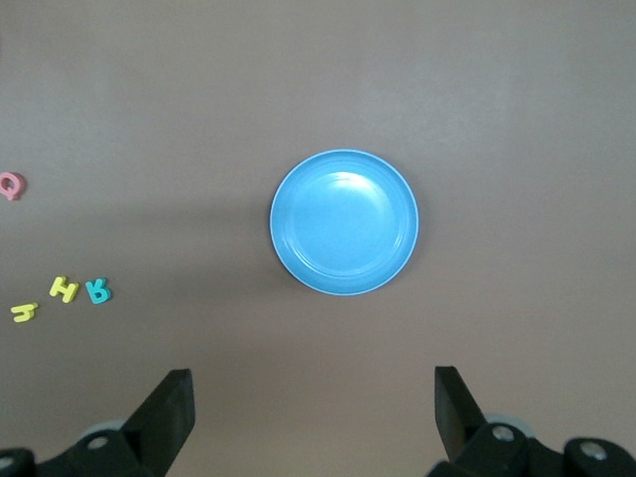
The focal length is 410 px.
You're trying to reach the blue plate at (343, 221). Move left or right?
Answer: Right.
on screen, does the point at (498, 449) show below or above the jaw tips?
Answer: Below.
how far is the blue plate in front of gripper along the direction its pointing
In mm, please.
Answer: 406 millimetres.
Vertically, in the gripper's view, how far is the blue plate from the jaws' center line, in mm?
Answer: Up by 16 millimetres.
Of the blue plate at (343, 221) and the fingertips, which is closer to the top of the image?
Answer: The blue plate at (343, 221).
